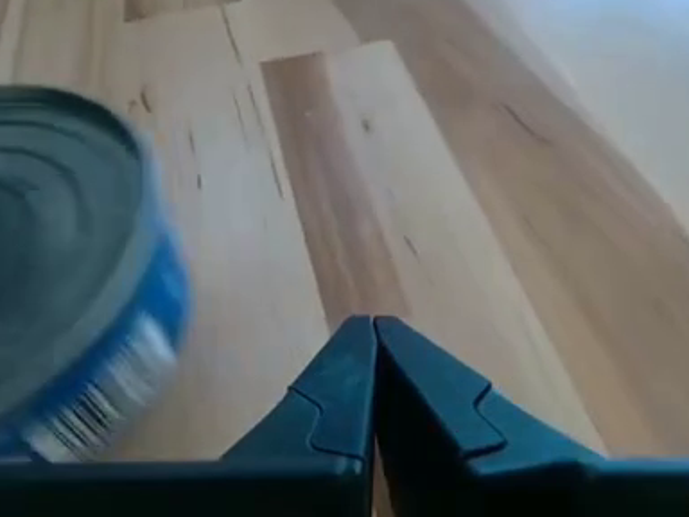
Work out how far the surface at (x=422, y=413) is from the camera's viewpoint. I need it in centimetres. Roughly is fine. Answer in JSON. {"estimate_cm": 7}
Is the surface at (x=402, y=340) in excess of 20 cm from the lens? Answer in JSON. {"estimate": false}
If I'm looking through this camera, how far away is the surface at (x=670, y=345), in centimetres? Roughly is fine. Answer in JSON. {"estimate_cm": 12}
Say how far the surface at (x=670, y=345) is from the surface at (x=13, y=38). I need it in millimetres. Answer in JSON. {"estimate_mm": 229}
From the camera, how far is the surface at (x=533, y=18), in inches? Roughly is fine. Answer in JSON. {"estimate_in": 8}
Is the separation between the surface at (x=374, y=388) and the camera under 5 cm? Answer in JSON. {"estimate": false}
